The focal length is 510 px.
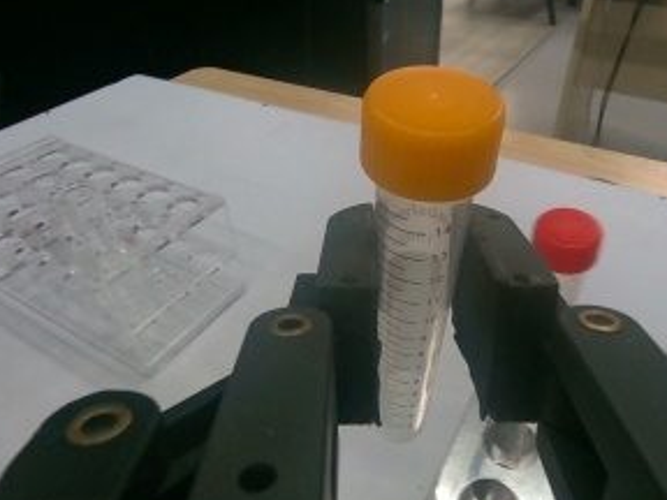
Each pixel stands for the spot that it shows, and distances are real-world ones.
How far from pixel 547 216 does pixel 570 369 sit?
99 millimetres

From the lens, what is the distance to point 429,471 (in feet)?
0.752

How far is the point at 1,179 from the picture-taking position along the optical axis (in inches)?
12.68

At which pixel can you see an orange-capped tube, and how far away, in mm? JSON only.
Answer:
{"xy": [422, 221], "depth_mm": 77}

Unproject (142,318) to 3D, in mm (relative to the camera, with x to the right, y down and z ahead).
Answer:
(-101, 36, 278)

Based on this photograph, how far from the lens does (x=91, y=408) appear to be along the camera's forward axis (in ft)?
0.205

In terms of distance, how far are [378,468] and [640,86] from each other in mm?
1496

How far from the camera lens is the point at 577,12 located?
10.865 ft

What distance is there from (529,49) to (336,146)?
108.10 inches

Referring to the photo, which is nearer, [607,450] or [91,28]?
[607,450]

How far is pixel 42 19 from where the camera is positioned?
0.952m

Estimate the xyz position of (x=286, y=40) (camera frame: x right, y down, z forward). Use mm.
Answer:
(-132, -600, 1457)

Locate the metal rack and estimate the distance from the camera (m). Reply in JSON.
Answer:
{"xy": [492, 487], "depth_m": 0.149}

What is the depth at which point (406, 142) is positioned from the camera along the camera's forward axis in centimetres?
6.6

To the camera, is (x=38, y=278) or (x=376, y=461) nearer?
(x=376, y=461)

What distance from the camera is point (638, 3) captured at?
4.021ft

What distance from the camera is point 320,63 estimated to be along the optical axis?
155.4 centimetres

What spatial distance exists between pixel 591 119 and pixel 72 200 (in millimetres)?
1552

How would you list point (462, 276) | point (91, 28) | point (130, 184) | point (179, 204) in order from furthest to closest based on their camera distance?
point (91, 28), point (130, 184), point (179, 204), point (462, 276)
